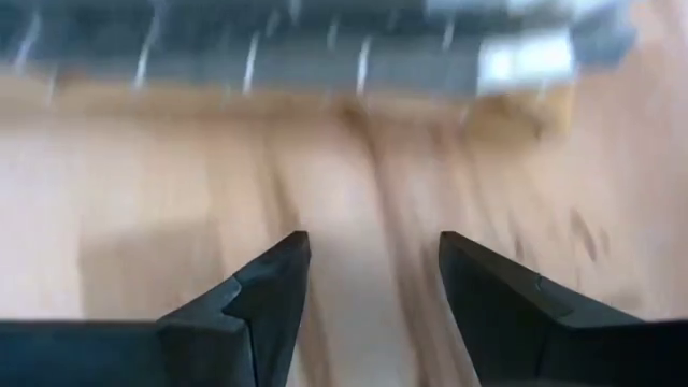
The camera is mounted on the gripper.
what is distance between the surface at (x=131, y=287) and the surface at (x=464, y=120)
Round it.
5 in

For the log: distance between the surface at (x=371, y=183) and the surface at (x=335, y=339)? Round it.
2 in

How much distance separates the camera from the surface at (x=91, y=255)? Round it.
4 in

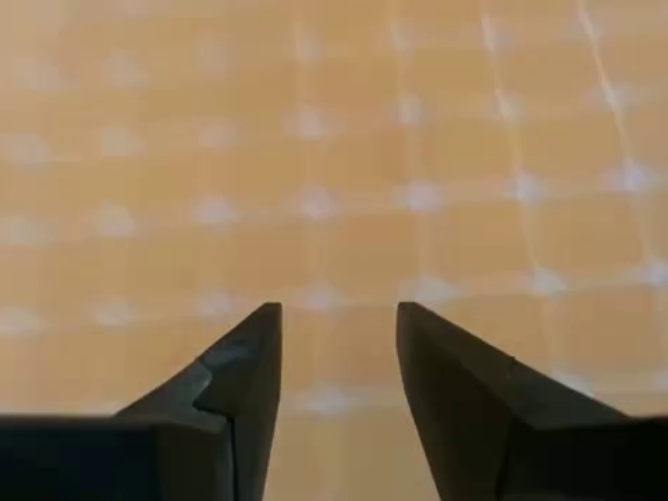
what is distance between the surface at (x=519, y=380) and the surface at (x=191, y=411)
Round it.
2 in

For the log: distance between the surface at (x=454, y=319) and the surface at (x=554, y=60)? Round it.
4 in

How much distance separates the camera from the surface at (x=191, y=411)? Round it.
2 in

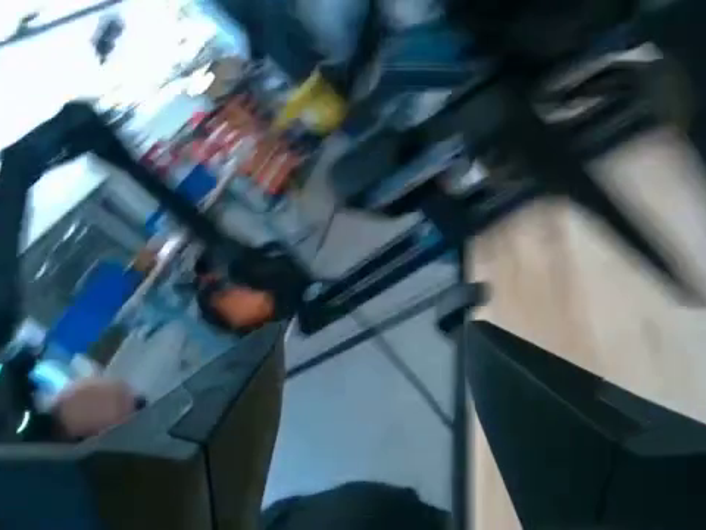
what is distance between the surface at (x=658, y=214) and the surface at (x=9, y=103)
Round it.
95 in

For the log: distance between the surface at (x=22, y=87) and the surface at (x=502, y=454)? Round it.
98 in

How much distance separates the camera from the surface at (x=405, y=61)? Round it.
6 in

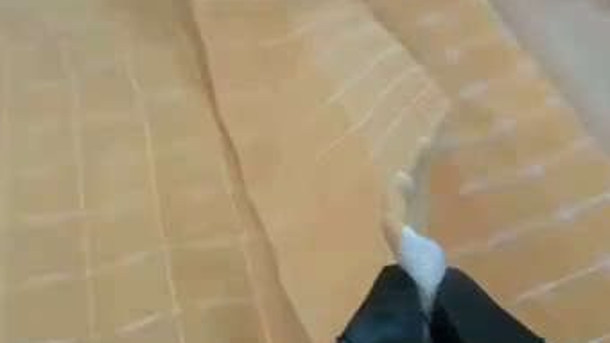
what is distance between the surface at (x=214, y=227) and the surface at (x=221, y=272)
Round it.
1 in

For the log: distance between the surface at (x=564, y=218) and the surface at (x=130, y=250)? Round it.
8 in

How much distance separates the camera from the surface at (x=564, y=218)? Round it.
11 in

